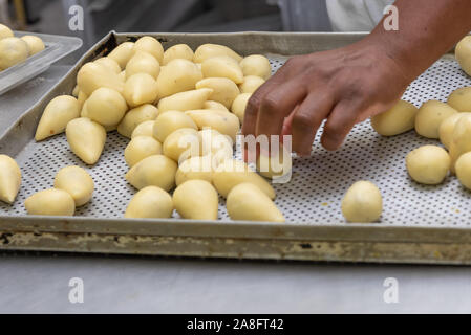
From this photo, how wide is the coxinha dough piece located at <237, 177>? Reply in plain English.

A gripper closing on the coxinha dough piece located at <237, 177> needs an opening of about 3.3 centimeters.

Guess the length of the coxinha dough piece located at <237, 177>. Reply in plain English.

The estimate for the length of the coxinha dough piece located at <237, 177> is 5.3 centimeters.

